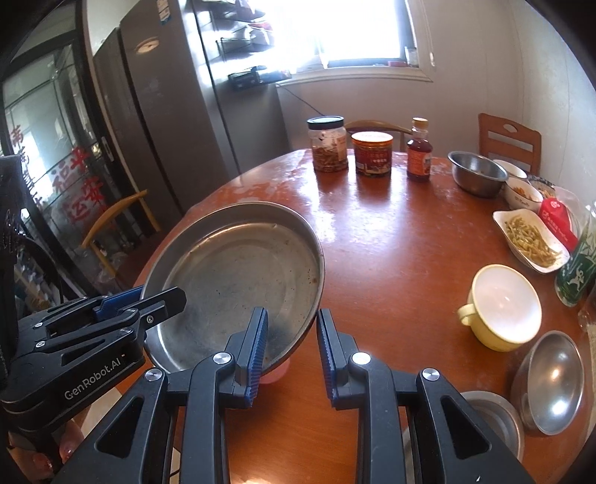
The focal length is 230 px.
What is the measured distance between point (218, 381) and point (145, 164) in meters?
1.479

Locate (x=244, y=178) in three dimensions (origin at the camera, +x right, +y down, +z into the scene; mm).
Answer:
(-147, -226, 641)

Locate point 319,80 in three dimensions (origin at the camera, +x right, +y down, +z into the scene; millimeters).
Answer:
(148, -1016, 1057)

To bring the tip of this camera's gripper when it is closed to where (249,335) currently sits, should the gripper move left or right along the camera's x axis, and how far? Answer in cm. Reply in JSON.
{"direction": "left", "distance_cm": 2.1}

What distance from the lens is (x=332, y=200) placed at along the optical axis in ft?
1.524

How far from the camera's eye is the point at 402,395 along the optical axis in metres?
0.063

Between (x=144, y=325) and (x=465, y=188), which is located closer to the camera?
(x=144, y=325)

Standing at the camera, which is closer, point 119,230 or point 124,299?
point 124,299

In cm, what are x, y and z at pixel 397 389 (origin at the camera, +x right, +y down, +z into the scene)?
(3.7, 4.8, 6.5)

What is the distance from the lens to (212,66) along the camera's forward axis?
67.2 centimetres

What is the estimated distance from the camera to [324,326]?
104 millimetres

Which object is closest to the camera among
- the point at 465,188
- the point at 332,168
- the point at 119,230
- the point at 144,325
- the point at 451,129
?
the point at 144,325

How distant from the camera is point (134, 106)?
814mm

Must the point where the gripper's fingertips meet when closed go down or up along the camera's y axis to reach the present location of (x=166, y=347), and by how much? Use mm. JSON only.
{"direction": "down", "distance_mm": 27}

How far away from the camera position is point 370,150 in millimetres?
472

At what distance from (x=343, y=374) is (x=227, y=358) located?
4.3 centimetres

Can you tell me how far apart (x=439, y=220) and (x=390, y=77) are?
1.084 m

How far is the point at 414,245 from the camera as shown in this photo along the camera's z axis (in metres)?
0.329

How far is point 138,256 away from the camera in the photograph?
1010 mm

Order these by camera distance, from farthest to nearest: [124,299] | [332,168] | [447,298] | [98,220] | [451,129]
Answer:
[451,129] → [98,220] → [332,168] → [447,298] → [124,299]

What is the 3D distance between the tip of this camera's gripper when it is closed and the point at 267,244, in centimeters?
6.3

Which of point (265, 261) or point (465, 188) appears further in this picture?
point (465, 188)

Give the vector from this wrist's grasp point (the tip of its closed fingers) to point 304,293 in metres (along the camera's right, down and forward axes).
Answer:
(0.005, -0.013, 0.008)

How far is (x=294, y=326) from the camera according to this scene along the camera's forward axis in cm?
12.8

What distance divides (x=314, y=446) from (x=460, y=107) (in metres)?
1.512

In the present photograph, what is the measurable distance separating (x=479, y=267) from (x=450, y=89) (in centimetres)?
120.3

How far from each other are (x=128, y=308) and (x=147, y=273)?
349mm
